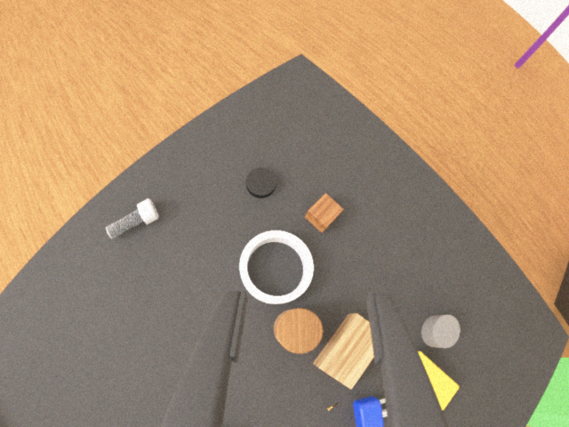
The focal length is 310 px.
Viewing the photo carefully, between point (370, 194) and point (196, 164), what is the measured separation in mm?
268

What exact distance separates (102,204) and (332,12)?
6.746ft

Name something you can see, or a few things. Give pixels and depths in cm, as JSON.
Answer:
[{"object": "cylinder", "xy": [298, 330], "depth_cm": 32.8}, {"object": "block", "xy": [348, 350], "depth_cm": 34.5}, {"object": "cap", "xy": [260, 182], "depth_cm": 43.2}, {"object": "bolt", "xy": [133, 219], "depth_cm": 38.4}, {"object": "charger", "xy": [369, 412], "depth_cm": 32.2}]

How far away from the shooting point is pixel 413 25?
1895 millimetres

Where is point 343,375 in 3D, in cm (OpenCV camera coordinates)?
(6.9, 19.9, 33.4)

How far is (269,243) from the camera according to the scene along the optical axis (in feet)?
1.37

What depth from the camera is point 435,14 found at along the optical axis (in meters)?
2.02

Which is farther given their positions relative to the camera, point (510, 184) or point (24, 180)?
point (510, 184)

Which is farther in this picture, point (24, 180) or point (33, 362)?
point (24, 180)

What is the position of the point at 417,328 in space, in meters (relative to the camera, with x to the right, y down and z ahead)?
(0.192, 0.169, 0.397)

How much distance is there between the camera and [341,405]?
353mm

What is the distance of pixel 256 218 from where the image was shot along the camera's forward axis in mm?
427

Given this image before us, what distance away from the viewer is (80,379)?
0.32 meters

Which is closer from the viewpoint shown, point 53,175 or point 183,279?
point 183,279

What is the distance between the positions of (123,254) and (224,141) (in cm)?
22.6

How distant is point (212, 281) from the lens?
392 mm

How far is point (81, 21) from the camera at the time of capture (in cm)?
159.6

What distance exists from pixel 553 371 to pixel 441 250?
0.39 m
